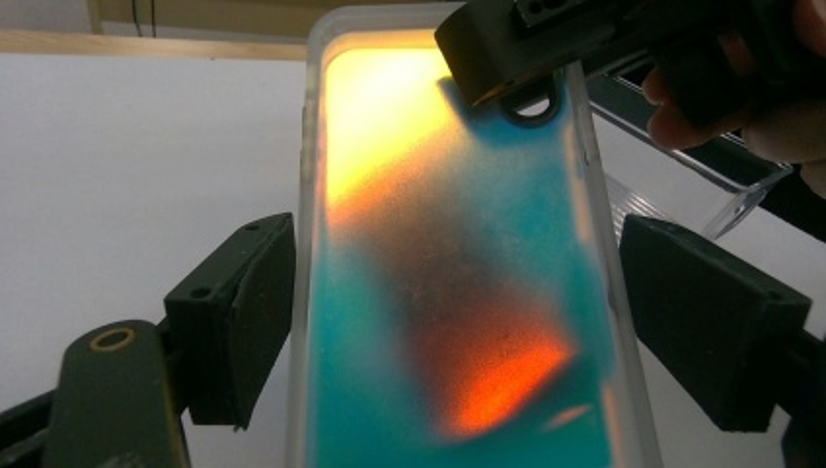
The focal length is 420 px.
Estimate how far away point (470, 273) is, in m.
0.086
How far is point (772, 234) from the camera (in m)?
0.357
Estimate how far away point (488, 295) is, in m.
0.084
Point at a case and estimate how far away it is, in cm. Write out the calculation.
Position in the image: (466, 359)
Opposite edges: (298, 234), (612, 236)
Apparent size = sqrt((612 - 298)^2 + (236 - 234)^2) = 314 px
True size ≈ 6.5 cm
Distance = focal length * true size / apparent size = 420 * 6.5 / 314 = 8.7 cm
